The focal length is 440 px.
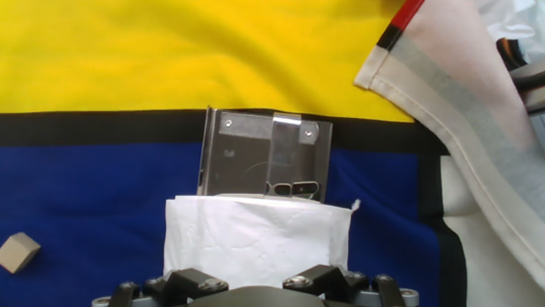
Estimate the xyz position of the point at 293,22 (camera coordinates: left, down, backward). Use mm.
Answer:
(-18, -109, -368)

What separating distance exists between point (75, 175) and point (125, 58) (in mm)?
100

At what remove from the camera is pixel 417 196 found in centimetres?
36.7

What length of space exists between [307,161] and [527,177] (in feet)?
0.508

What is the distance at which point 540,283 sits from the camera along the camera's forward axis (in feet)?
1.061

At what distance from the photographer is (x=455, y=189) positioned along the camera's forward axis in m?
0.368

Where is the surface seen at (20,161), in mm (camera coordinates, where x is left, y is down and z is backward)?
(194, 6, -340)

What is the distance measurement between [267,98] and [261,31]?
0.183 feet

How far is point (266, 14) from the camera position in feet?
1.202

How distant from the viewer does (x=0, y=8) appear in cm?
34.6

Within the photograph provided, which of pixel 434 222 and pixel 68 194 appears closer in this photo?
pixel 68 194

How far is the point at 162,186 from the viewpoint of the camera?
350mm

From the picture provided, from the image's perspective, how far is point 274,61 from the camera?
36.4cm

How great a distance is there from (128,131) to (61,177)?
6.2cm

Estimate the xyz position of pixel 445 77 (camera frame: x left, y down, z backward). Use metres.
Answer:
(-0.129, -0.057, -0.336)

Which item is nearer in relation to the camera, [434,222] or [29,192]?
[29,192]

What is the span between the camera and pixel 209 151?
0.353m

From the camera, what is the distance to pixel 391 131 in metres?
0.370

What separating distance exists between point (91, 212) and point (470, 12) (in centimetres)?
31.7

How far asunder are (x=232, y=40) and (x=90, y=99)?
12.2 centimetres
